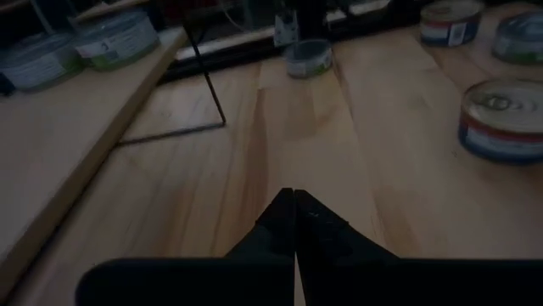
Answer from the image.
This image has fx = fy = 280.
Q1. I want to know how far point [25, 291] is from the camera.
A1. 11.3 inches

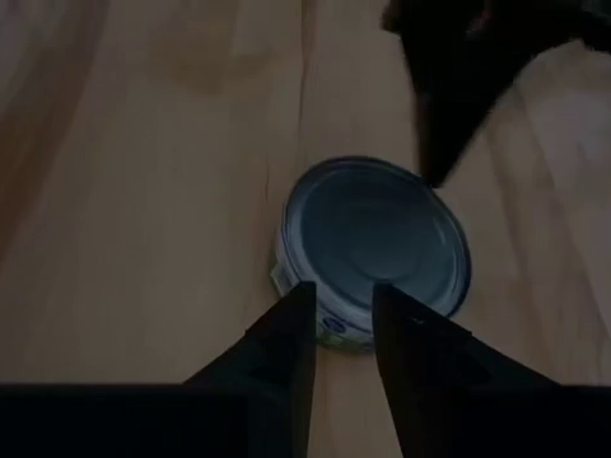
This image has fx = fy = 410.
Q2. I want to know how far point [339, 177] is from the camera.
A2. 7.3 inches

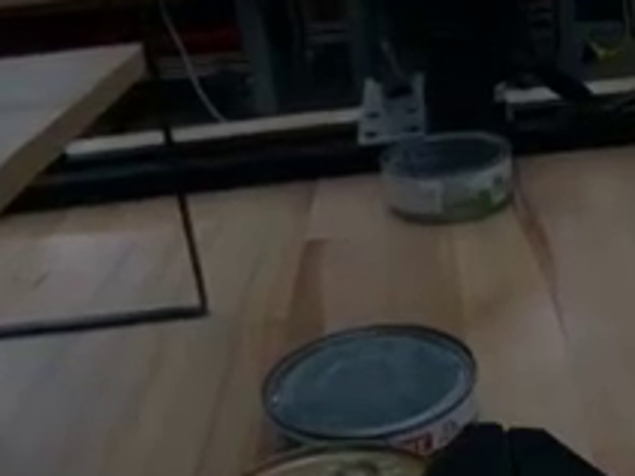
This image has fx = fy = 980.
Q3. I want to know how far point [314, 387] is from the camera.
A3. 15.2 inches

